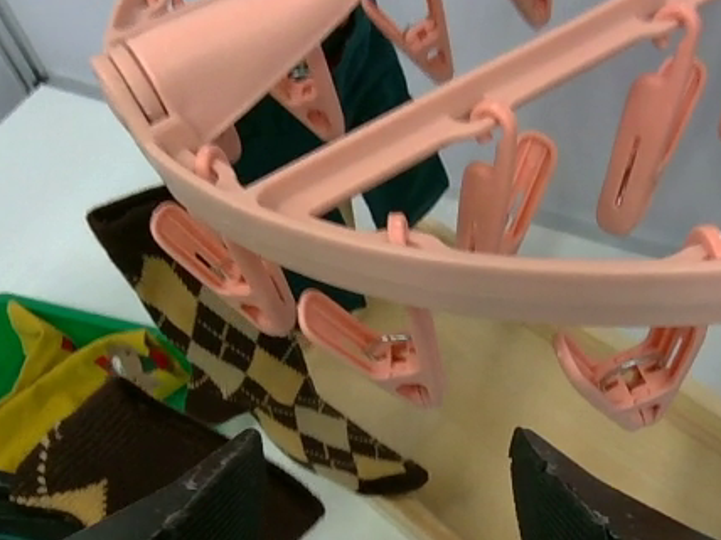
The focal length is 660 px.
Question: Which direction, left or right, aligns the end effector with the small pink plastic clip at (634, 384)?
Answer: right

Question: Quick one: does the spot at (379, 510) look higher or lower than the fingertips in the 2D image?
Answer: lower

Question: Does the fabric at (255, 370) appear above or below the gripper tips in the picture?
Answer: above

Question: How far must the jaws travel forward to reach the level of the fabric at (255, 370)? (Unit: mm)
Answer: 142 mm

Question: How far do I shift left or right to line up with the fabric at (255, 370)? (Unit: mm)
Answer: 71 mm left

